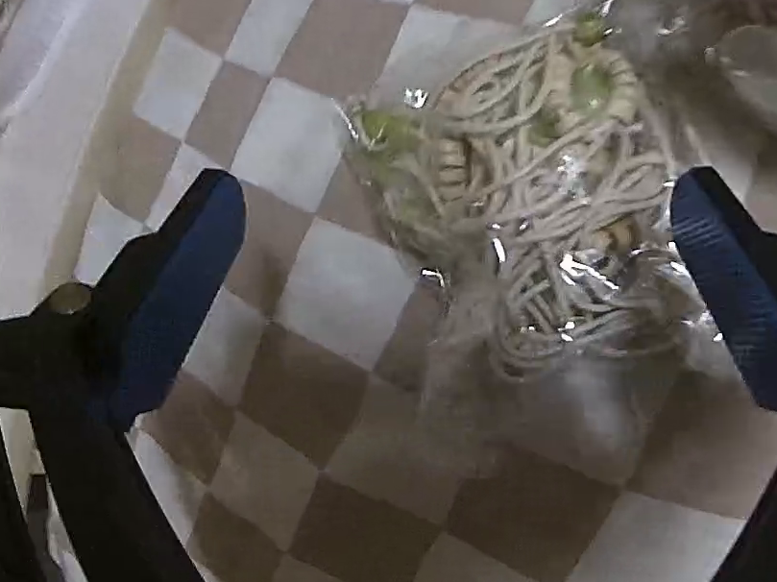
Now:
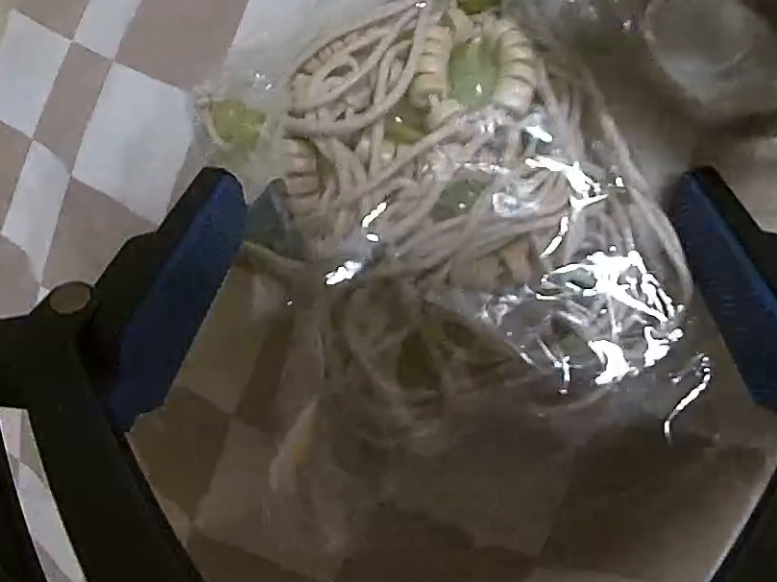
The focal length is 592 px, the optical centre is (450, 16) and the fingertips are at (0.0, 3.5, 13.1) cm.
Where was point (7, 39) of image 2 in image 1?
[161, 54]
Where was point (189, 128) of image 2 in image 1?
[339, 132]
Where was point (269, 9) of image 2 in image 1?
[418, 36]
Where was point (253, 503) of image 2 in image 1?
[390, 443]
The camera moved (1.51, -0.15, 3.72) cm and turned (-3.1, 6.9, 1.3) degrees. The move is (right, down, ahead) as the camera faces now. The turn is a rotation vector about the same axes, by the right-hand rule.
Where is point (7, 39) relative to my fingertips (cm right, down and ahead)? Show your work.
In image 1: (161, 54)
Lens distortion: too large to triangulate
Depth by eye ≈ 16.8 cm
Right of the camera ≈ -15.9 cm
Down from the camera ≈ 0.8 cm
Offset = (right, down, depth) − fingertips = (-15.9, 0.8, 16.8) − (0.0, 3.5, 13.1) = (-15.9, -2.7, 3.7) cm
Would the fingertips close on that exact spot? no
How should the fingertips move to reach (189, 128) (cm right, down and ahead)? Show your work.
In image 1: (339, 132)
Lens distortion: too large to triangulate
Depth by eye ≈ 14.5 cm
Right of the camera ≈ -6.9 cm
Down from the camera ≈ 3.0 cm
Offset = (right, down, depth) − fingertips = (-6.9, 3.0, 14.5) − (0.0, 3.5, 13.1) = (-6.9, -0.5, 1.4) cm
Would the fingertips close on that exact spot? no
